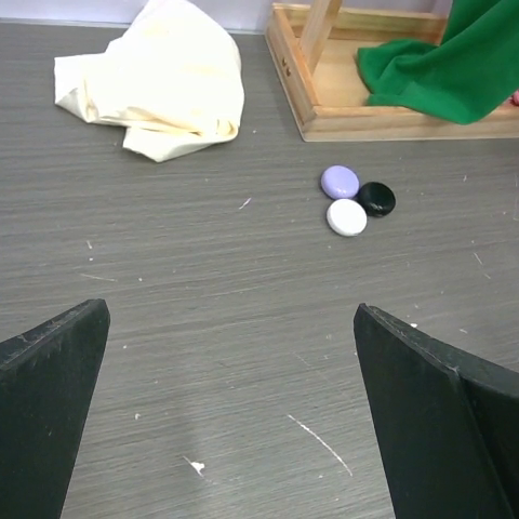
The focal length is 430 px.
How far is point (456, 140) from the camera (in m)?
0.650
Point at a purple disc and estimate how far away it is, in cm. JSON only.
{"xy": [340, 183], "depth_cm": 53.3}
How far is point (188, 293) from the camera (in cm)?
44.4
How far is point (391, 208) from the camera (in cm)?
53.6
